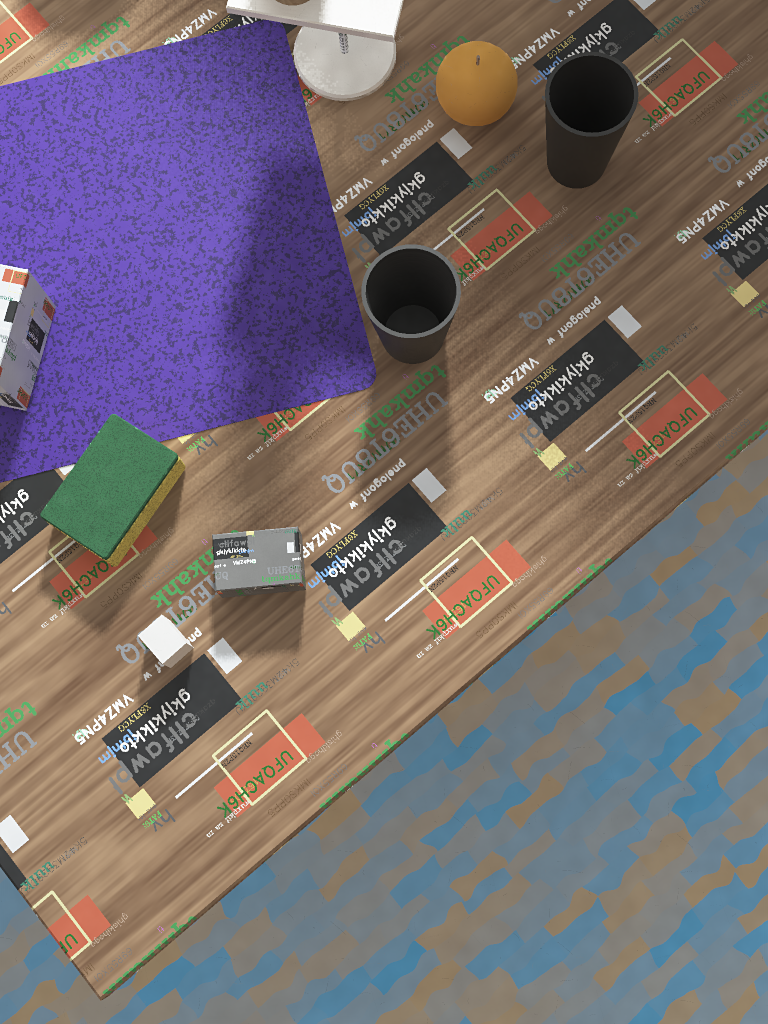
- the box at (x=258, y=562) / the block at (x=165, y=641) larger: The box
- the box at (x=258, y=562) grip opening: 4 centimetres
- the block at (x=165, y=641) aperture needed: 2 centimetres
